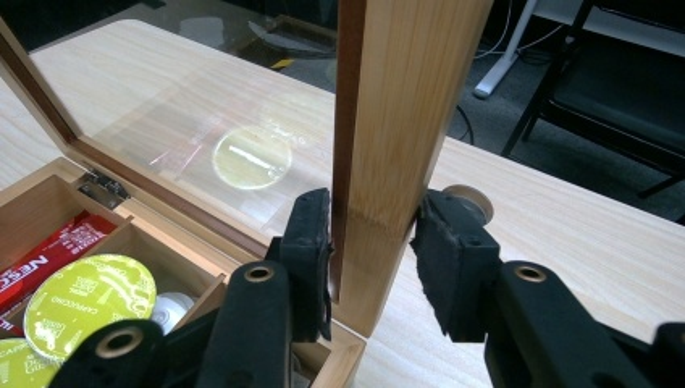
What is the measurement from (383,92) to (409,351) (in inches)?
8.35

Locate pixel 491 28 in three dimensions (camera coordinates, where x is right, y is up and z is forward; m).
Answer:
(0.772, 0.853, 1.783)

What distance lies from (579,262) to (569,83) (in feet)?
2.54

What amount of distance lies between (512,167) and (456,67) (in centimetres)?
33.7

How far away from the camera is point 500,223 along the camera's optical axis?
1.015 feet

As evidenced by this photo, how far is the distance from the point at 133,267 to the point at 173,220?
0.104 feet

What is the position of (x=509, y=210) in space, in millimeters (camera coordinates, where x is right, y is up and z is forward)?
(154, -15, 319)

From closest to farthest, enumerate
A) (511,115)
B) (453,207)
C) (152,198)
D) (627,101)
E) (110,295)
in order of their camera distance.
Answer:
(453,207)
(110,295)
(152,198)
(627,101)
(511,115)

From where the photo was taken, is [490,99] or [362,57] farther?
[490,99]

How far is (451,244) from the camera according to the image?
7.6cm

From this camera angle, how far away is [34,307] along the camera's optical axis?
16.2 centimetres

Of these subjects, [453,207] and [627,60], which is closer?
[453,207]

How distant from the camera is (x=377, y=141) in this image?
0.07 metres

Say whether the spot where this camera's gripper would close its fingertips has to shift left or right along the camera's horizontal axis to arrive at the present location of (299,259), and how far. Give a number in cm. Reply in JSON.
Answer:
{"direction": "left", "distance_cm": 1.7}

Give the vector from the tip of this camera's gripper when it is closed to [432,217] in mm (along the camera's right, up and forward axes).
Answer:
(13, 3, -27)

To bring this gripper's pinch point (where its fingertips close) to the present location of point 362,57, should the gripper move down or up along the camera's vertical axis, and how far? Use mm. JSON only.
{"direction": "up", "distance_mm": 34}

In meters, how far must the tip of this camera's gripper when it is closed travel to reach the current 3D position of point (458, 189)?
0.24

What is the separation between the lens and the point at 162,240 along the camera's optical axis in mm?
193

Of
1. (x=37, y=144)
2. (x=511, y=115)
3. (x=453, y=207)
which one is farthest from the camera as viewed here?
(x=511, y=115)

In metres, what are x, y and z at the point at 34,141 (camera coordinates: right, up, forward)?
(-0.300, 0.052, 0.341)

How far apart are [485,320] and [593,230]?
30.6cm

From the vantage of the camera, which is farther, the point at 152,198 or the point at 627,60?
the point at 627,60

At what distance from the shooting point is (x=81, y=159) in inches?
8.83

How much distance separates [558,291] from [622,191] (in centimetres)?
152.2

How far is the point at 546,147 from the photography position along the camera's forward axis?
4.484ft

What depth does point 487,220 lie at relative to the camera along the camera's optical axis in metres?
0.32

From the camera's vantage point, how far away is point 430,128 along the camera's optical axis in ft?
0.22
